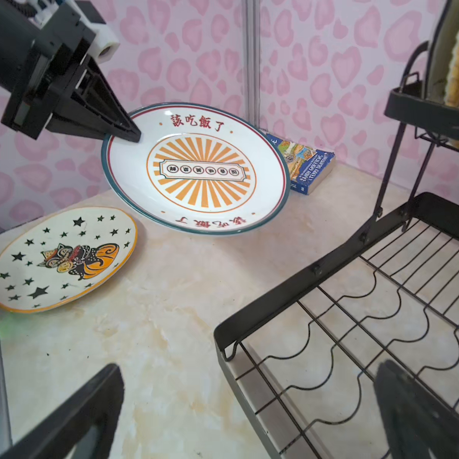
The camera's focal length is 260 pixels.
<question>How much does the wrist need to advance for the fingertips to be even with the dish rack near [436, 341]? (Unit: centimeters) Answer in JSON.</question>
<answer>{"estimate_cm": 15.9}</answer>
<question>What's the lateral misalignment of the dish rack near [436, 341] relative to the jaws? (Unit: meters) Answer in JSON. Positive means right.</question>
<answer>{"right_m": 0.235}</answer>
